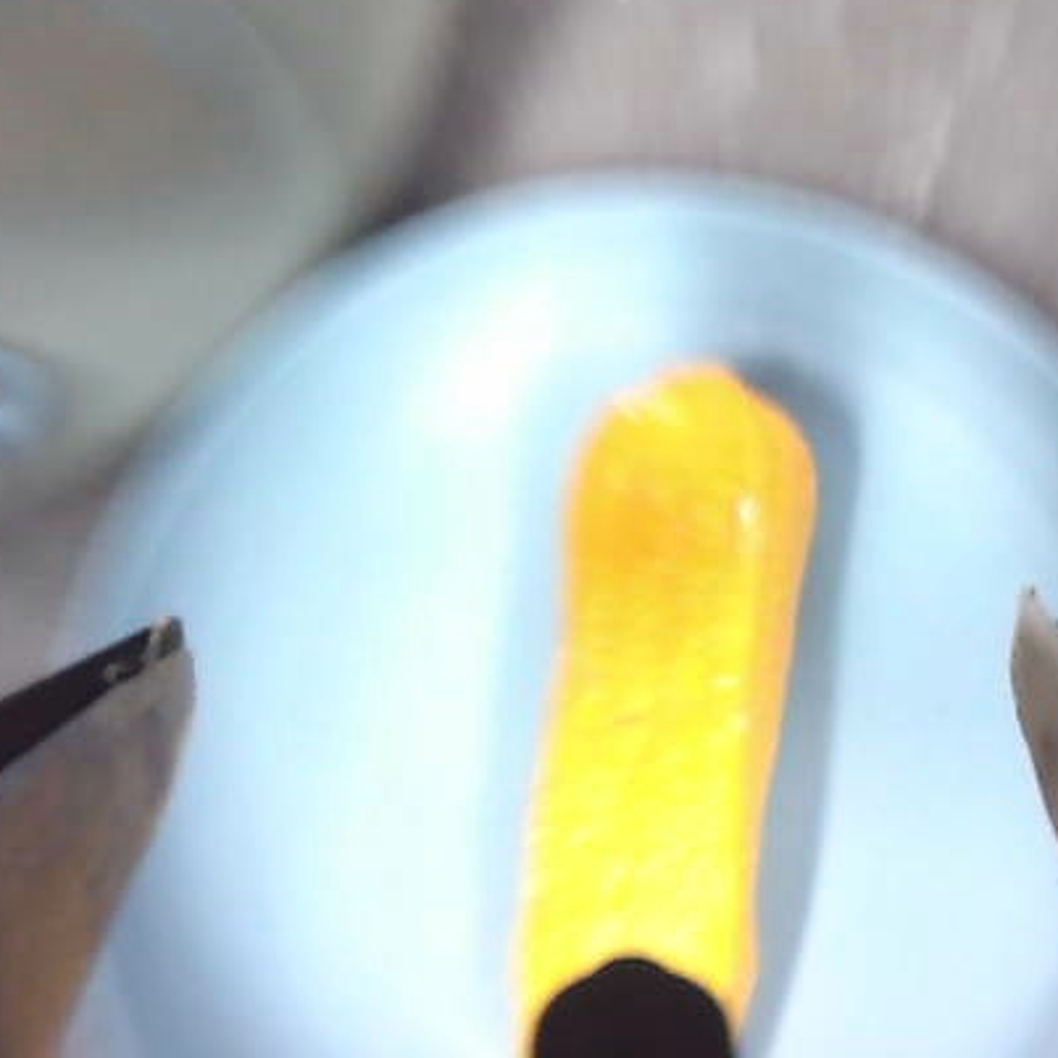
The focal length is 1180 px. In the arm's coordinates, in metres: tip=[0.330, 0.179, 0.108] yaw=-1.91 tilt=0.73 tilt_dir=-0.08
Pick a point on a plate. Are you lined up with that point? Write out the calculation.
Plate: at (343, 517)
Where the gripper would land if lowered vertically: (684, 700)
Offset right in the picture ~ -0.072 m
Offset up in the picture ~ 0.039 m
Picture right, in the arm's axes = (cos(yaw), sin(yaw)) = (cos(-1.91), sin(-1.91)) = (-0.333, -0.943)
Picture up, in the arm's axes = (-sin(yaw), cos(yaw)) = (0.943, -0.333)
Move = offset right * picture right + offset up * picture up = -0.072 * (-0.333, -0.943) + 0.039 * (0.943, -0.333) = (0.061, 0.055) m
Goal = tip + move = (0.330, 0.179) + (0.061, 0.055) = (0.391, 0.234) m
Length of the move = sqrt(0.061**2 + 0.055**2) = 0.082 m
Lined up (within 0.02 m)? 0.082 >= 0.02, so no
